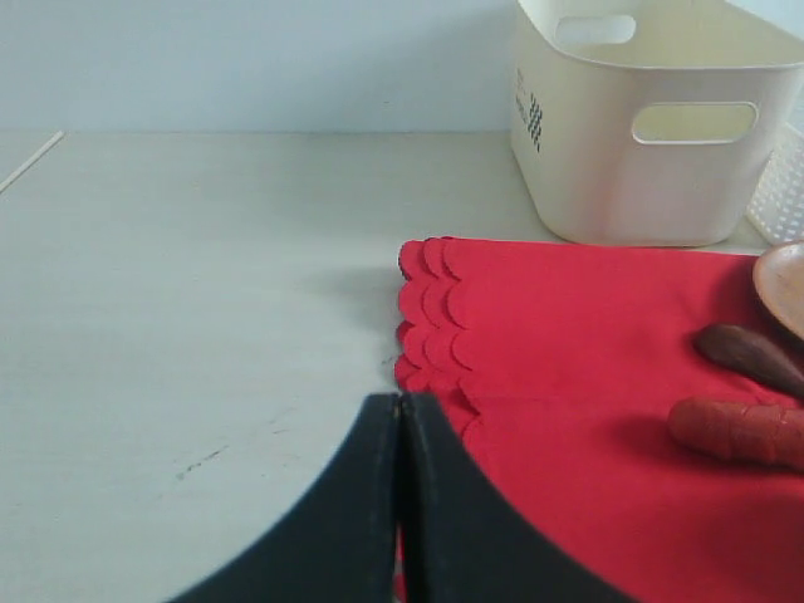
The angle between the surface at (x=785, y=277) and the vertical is 73 deg.
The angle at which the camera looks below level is 38 deg.
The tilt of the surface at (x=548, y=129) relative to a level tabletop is 88 deg.
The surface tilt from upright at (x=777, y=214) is 6 deg.
